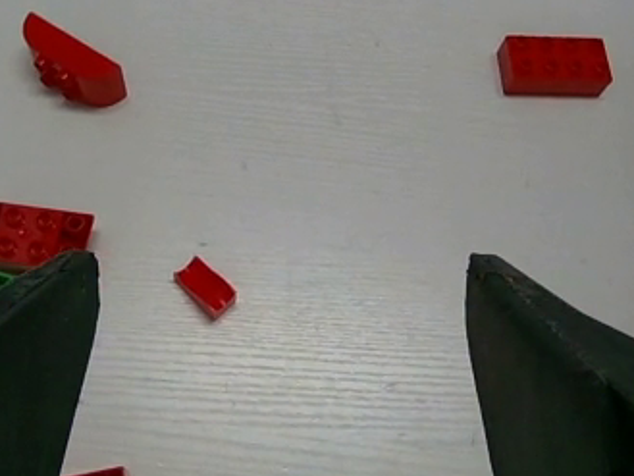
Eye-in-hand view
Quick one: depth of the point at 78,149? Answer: That's 42 cm.
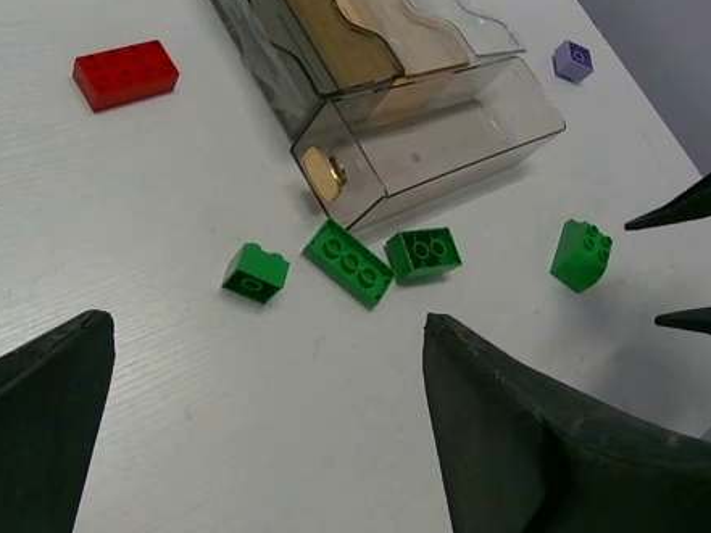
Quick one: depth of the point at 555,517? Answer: That's 8 cm.
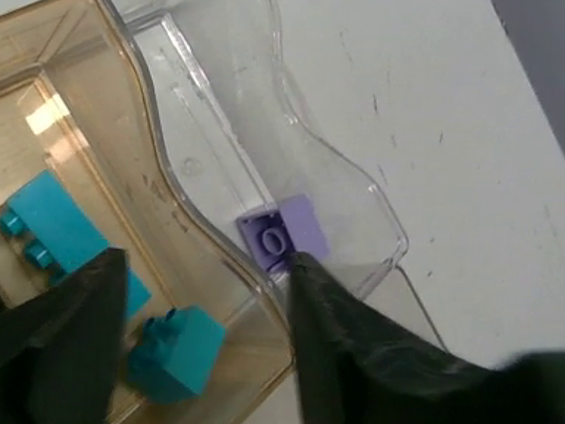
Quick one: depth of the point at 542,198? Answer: That's 46 cm.
